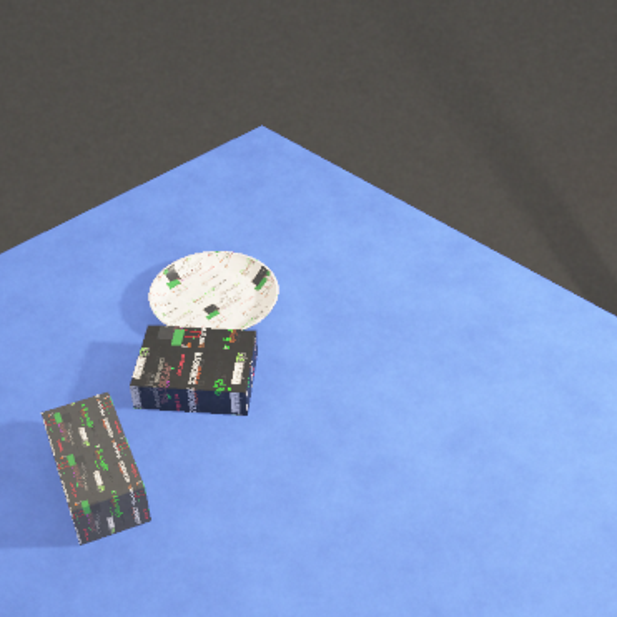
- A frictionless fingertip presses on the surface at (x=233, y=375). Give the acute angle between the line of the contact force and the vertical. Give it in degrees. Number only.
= 0
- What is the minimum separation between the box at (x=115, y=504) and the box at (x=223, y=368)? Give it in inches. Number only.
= 1.1
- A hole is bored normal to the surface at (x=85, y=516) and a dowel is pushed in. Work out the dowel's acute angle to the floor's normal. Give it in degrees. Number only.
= 89
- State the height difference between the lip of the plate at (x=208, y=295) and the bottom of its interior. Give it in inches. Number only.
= 0.6
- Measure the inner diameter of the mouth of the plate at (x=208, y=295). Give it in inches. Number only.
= 5.9
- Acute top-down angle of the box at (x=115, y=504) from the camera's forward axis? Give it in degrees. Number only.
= 25
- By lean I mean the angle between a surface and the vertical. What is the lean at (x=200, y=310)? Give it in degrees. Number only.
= 90
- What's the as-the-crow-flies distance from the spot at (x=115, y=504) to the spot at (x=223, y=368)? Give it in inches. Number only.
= 7.8
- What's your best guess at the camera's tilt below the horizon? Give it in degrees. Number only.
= 42
